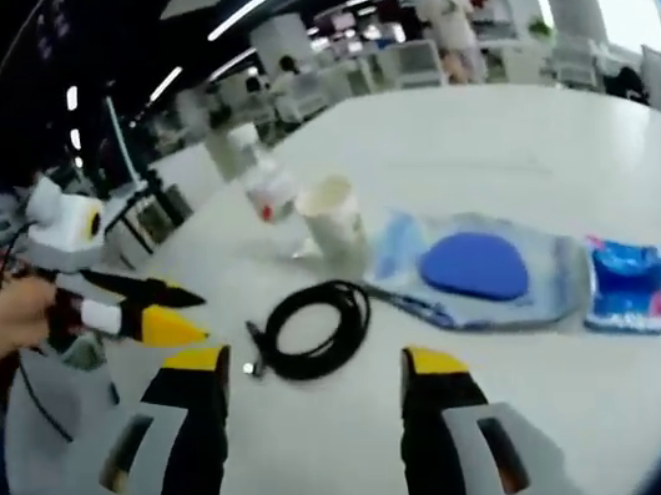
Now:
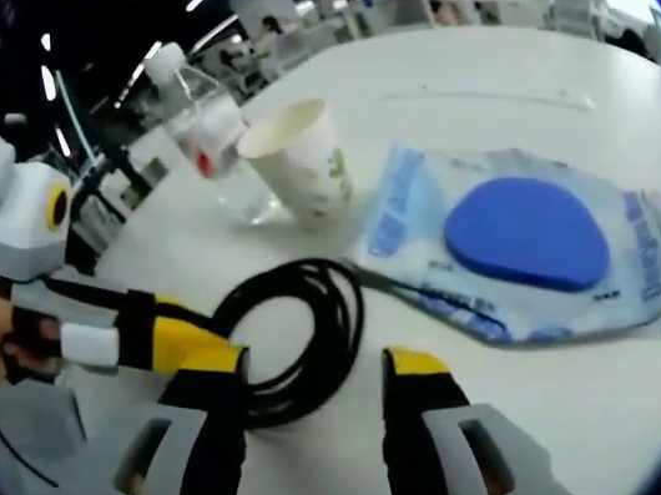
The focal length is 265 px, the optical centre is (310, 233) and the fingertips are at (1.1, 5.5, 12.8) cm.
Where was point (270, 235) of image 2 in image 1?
[305, 263]
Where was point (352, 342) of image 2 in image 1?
[362, 327]
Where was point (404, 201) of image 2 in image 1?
[397, 246]
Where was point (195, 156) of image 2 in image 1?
[261, 207]
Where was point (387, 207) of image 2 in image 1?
[386, 250]
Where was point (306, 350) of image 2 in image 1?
[333, 334]
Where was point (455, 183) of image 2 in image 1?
[431, 236]
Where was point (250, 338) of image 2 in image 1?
[294, 328]
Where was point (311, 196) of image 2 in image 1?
[339, 241]
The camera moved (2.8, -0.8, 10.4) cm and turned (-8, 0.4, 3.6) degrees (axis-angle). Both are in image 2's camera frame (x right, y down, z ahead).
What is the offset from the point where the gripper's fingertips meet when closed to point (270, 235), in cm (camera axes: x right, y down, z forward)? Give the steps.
Match in image 1: (305, 263)
Lens distortion: small
With the camera's turn undone = (305, 263) rotated by (8, -0.4, -3.6) degrees = (304, 226)
Parallax in x = 304 - 270 = 34 px
Pixels from centre = 304 - 310 = -6 px
Depth = (focal length · move right - pixels from centre · move ahead) / parallax = (265 · 2.8 - (-6) · 10.4) / 34 = (742 - (-62.4)) / 34 = 804.4 / 34 = 23.7 cm
Right of the camera = (x - centre x) · depth / focal length = (270 - 310) · 23.7 / 265 = -3.6 cm
Down from the camera = (y - centre y) · depth / focal length = (235 - 233) · 23.7 / 265 = 0.2 cm
Offset = (right, down, depth) - fingertips = (-3.6, 0.2, 23.7) - (1.1, 5.5, 12.8) = (-4.7, -5.3, 10.9) cm
Between the fingers? no
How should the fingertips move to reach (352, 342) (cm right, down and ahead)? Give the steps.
Match in image 1: (362, 327)
Lens distortion: small
With the camera's turn undone = (362, 327) rotated by (8, -0.4, -3.6) degrees = (363, 284)
Parallax in y = 284 - 342 = -58 px
Pixels from centre = 284 - 233 = 51 px
Depth = (focal length · move down - pixels from centre · move ahead) / parallax = (265 · (-0.8) - 51 · 10.4) / (-58) = (-212 - 530.4) / (-58) = -742.4 / (-58) = 12.8 cm
Right of the camera ≈ 2.2 cm
Down from the camera ≈ 5.7 cm
Offset = (right, down, depth) - fingertips = (2.2, 5.7, 12.8) - (1.1, 5.5, 12.8) = (1.1, 0.2, 0.0) cm
Between the fingers? yes
